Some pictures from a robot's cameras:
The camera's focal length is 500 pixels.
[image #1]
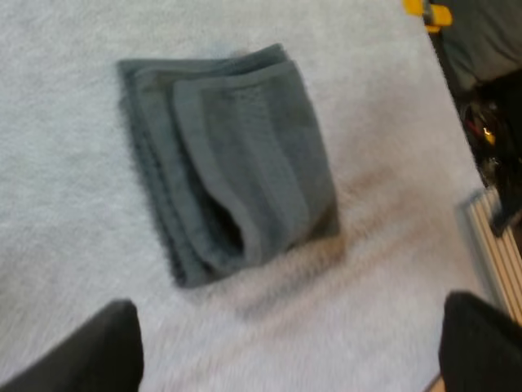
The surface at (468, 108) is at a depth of one hundred eight centimetres.
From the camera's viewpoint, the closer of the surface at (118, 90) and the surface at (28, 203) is the surface at (28, 203).
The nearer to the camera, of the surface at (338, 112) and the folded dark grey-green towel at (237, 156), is the folded dark grey-green towel at (237, 156).
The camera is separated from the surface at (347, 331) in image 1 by thirty-nine centimetres.
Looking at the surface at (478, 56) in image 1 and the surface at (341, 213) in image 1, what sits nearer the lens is the surface at (341, 213) in image 1.
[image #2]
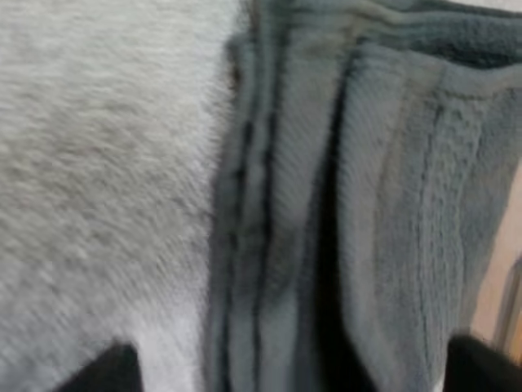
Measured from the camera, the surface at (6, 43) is eight centimetres away.
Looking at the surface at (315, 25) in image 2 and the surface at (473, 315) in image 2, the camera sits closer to the surface at (315, 25) in image 2.
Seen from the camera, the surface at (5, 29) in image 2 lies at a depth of eight centimetres.
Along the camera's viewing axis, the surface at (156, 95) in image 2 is ten centimetres out.
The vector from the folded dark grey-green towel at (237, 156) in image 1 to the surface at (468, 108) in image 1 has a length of eighty-nine centimetres.
